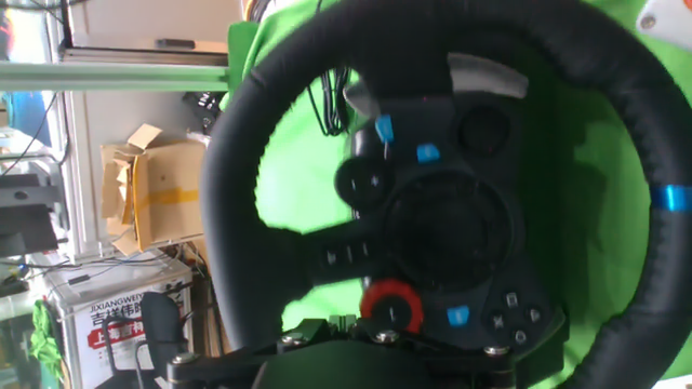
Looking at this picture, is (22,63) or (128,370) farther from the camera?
(128,370)

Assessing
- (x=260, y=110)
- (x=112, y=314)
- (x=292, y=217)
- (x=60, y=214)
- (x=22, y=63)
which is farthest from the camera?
(x=112, y=314)

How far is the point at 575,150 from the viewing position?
0.371 meters

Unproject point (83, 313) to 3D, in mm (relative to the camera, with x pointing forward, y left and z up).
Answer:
(2433, 1316, -614)

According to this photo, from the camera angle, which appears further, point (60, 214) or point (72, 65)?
point (60, 214)

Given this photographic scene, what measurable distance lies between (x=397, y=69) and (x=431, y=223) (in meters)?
0.086

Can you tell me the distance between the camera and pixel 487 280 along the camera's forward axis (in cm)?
27.9

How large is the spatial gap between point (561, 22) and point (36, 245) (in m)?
1.887

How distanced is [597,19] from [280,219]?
52.2 cm

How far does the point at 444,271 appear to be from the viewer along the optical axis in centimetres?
27.8

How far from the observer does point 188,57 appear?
5.520ft

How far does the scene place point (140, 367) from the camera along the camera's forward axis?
2.537 metres

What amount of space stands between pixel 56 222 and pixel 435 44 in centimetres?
186.2

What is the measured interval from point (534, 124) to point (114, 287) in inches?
104.89

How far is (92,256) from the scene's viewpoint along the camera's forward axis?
1745 millimetres

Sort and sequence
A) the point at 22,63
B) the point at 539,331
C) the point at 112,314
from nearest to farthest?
the point at 539,331, the point at 22,63, the point at 112,314

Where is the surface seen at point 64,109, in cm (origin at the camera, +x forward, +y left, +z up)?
(162.4, 94.2, 26.6)

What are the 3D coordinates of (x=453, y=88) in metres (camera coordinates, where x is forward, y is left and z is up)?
(0.267, -0.057, 0.056)

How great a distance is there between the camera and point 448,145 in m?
0.269

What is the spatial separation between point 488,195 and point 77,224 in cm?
174.6

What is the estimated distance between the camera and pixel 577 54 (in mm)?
248

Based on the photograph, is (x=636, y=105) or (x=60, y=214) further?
(x=60, y=214)

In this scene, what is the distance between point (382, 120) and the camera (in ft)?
0.878
